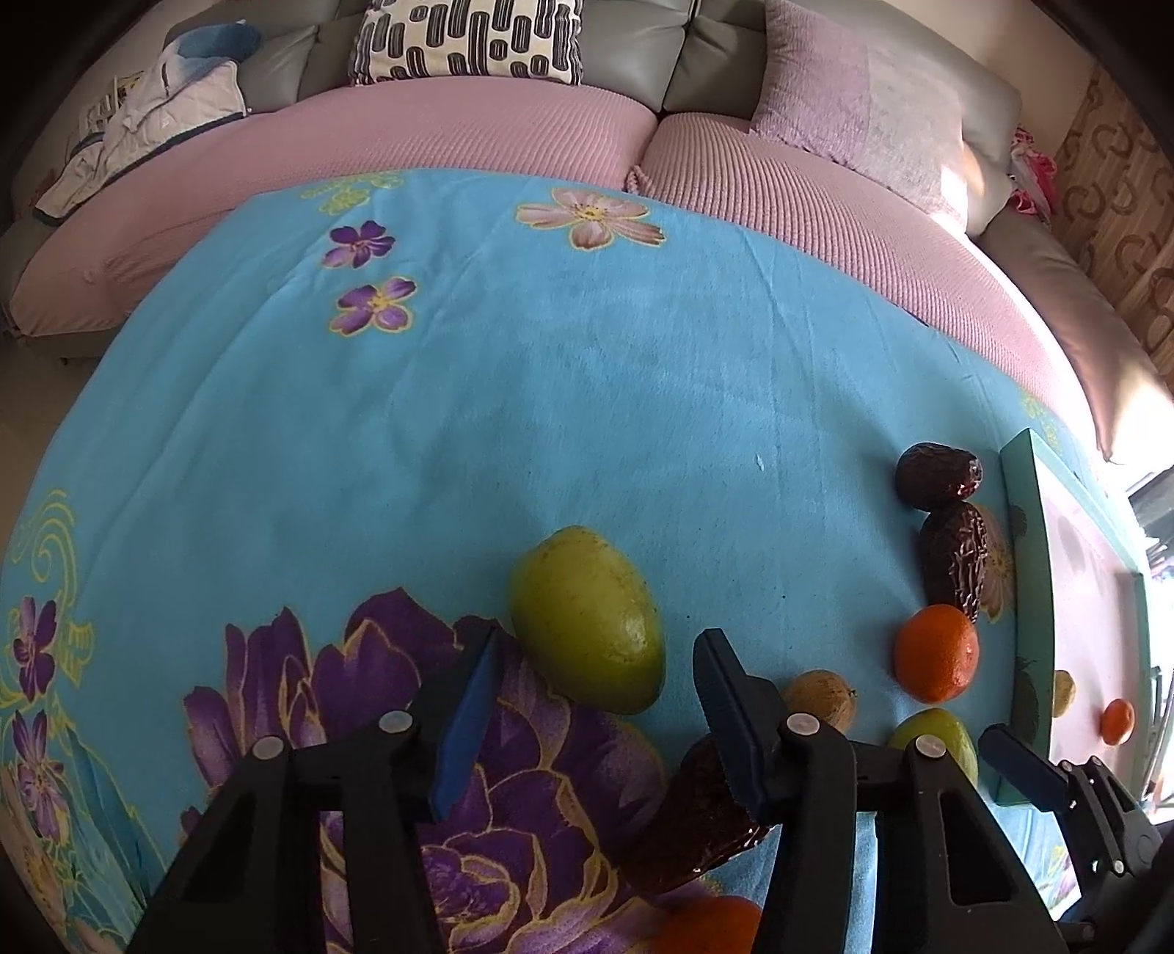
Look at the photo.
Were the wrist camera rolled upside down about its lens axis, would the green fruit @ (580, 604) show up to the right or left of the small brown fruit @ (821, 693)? right
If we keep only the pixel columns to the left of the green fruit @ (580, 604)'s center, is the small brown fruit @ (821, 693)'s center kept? no
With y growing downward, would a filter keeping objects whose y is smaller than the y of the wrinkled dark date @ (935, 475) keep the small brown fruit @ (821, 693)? no
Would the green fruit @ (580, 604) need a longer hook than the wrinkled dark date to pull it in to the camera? no
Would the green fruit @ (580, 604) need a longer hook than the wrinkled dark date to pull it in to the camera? no
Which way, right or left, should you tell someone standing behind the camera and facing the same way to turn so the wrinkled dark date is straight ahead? right
